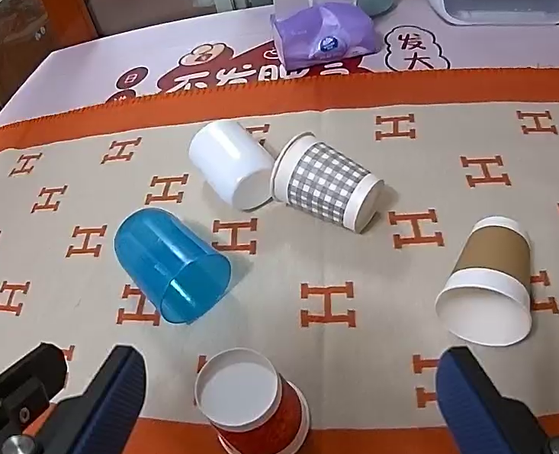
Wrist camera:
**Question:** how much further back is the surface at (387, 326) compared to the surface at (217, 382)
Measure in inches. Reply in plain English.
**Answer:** By about 3.2 inches.

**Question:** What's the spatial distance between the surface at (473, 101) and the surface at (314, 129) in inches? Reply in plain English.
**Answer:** Roughly 7.7 inches.

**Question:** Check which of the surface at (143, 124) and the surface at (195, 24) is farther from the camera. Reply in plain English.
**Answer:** That would be the surface at (195, 24).

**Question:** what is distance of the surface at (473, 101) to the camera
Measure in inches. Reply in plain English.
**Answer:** Depth: 20.1 inches.

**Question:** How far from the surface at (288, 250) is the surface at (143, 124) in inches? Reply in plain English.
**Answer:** 12.0 inches

